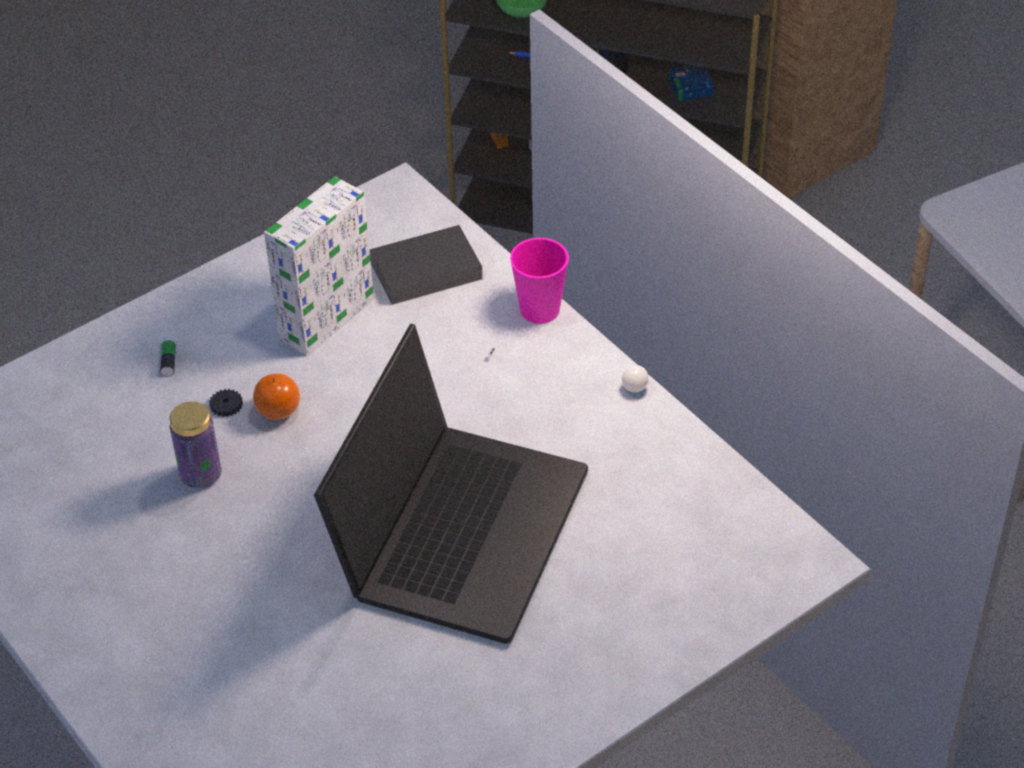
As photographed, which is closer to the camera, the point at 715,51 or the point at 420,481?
the point at 420,481

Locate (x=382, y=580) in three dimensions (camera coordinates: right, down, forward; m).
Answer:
(-0.175, 0.265, 2.809)

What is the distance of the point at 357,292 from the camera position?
3.151m

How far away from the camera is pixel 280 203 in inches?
185.68

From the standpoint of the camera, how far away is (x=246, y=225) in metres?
4.668

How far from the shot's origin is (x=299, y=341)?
3107 millimetres

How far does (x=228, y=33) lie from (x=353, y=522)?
8.741 ft

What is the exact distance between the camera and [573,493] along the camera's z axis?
290.9 centimetres

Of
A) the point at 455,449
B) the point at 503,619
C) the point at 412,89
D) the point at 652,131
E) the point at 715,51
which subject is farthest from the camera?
the point at 412,89

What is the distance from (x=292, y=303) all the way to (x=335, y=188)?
0.589 feet

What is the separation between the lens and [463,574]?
9.229 feet

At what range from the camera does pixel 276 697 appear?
2.697m

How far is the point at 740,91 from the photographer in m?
4.302

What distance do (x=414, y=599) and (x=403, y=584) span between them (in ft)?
0.096

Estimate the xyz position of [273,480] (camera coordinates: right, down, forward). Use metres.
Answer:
(-0.338, 0.137, 2.952)

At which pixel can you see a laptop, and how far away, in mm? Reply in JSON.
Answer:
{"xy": [441, 508], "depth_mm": 2893}

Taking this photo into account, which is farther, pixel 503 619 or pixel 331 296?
pixel 331 296

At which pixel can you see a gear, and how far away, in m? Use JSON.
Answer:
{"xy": [226, 402], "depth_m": 3.056}

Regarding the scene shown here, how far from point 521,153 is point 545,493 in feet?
5.950
